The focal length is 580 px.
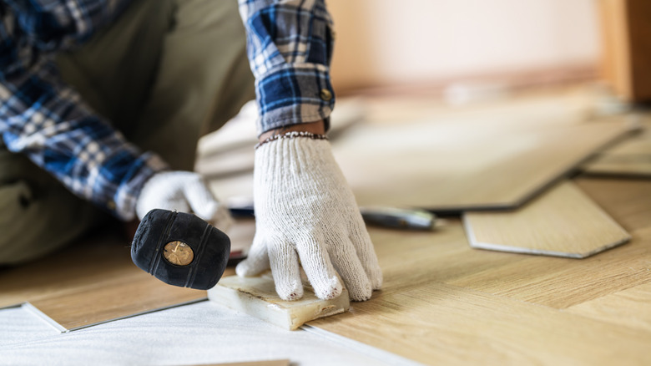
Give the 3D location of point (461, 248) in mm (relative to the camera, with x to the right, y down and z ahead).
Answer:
(251, 121, 1062)

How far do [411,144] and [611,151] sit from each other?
0.91 m

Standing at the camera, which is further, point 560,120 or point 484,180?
point 560,120

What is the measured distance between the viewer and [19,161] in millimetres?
1275

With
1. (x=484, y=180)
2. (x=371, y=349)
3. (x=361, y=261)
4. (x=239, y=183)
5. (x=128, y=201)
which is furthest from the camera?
(x=239, y=183)

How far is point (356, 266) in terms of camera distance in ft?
2.61

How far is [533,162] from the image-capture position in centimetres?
167

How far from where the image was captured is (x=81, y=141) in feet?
3.93

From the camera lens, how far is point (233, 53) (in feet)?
4.37

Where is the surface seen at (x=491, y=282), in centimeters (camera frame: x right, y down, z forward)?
(24, 15, 85)

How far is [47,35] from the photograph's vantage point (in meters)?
1.27

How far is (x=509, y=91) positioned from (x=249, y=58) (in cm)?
394

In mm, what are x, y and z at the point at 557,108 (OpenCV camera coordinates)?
(1271, -408, 3154)

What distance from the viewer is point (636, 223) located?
1.09 metres

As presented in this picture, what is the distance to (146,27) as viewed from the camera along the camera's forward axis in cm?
146

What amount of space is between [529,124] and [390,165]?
0.96 m

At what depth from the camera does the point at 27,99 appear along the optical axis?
122 cm

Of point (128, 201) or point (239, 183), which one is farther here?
point (239, 183)

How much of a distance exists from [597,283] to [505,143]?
1.45 m

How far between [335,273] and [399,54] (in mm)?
4607

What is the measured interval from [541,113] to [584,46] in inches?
66.5

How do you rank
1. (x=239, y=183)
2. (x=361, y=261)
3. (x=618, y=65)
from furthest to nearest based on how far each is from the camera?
(x=618, y=65) > (x=239, y=183) > (x=361, y=261)

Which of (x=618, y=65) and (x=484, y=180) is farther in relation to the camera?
(x=618, y=65)
